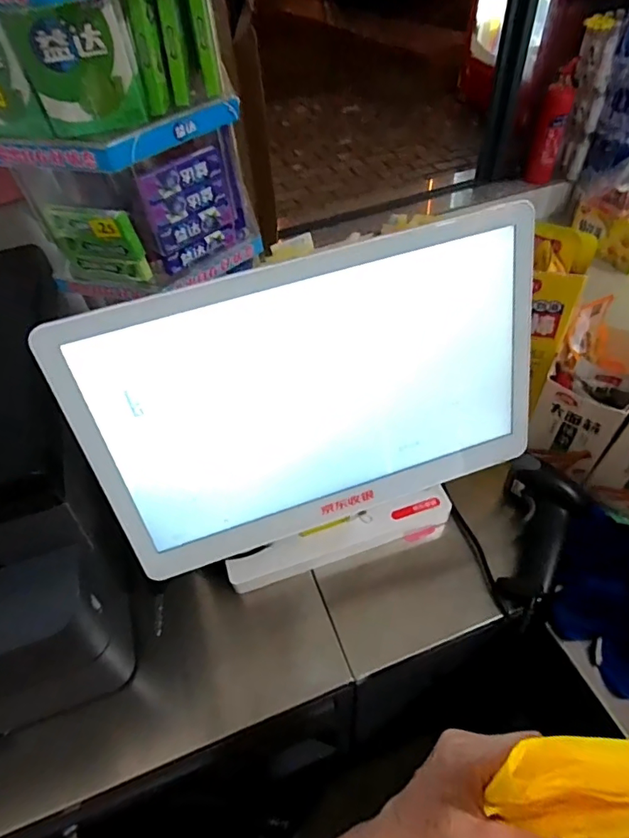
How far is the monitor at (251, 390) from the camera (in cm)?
45.3
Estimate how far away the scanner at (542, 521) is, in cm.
53.8
